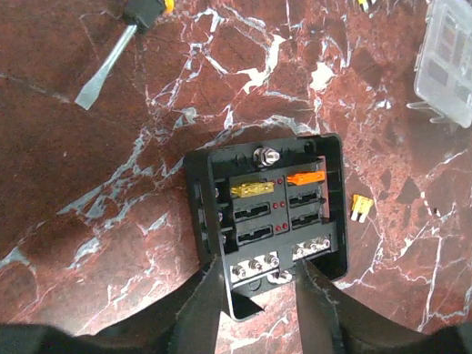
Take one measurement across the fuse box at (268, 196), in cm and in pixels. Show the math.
True size ≈ 8.1 cm
Edges: (261, 142), (280, 284)
Size in pixels = √((280 − 261)² + (284 − 142)²) = 143 px
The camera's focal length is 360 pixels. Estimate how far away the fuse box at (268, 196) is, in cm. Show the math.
Distance from the camera = focal length × true size ÷ size in pixels = 360 × 8.1 ÷ 143 = 20.4 cm
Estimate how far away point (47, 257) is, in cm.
15.8
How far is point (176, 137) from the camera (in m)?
0.18
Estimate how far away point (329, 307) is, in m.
0.09
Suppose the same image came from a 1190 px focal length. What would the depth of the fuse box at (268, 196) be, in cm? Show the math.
Distance from the camera = focal length × true size ÷ size in pixels = 1190 × 8.1 ÷ 143 = 67.4 cm
